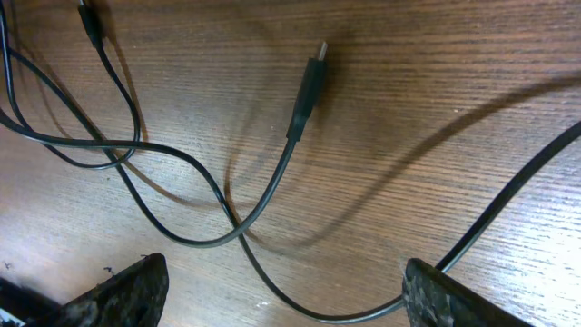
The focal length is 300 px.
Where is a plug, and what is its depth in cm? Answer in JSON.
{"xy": [315, 71], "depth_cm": 11.7}
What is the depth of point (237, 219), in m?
0.177
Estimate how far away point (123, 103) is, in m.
0.184
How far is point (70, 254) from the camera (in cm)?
30.0
